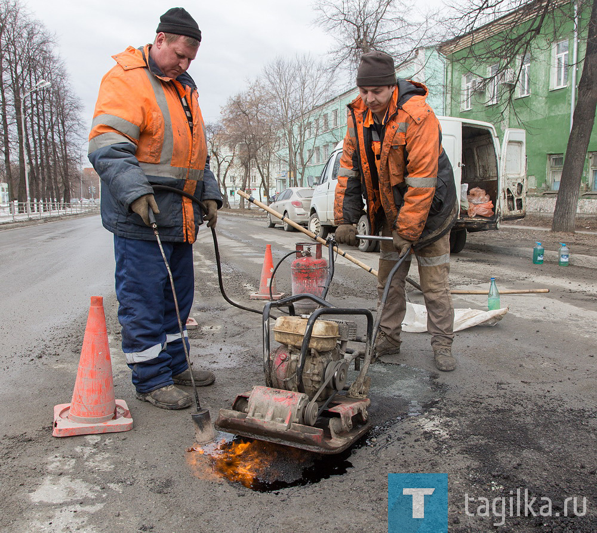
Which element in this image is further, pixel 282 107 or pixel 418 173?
pixel 282 107

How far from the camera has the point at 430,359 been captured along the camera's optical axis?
4133 millimetres

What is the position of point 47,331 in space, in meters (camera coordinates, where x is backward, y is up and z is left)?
(-5.02, -0.65, 2.49)

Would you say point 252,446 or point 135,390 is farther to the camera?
point 135,390

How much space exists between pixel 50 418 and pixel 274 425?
1482 millimetres

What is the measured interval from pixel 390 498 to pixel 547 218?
19.9 m

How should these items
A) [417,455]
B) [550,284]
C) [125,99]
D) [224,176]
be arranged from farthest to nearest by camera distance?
[224,176], [550,284], [125,99], [417,455]

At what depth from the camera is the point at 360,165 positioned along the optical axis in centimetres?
386

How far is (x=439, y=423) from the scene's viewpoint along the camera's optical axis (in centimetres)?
290

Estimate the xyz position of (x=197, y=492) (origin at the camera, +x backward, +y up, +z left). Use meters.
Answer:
(-2.23, -1.00, 0.44)

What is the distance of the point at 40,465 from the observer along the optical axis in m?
2.45

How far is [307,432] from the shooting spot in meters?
2.37

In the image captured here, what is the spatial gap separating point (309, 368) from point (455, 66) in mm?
26780

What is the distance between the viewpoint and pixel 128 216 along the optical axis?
10.0 feet

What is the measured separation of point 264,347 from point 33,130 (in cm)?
4747

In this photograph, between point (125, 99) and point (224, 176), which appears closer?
point (125, 99)

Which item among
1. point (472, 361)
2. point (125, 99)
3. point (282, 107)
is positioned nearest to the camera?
point (125, 99)

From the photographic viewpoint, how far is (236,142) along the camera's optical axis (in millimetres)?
44156

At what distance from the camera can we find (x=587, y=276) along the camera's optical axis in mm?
7812

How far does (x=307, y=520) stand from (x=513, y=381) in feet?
7.02

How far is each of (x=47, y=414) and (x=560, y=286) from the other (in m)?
6.59

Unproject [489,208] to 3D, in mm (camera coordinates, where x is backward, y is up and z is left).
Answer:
(-10625, 1218, -4023)

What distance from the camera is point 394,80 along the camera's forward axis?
341cm
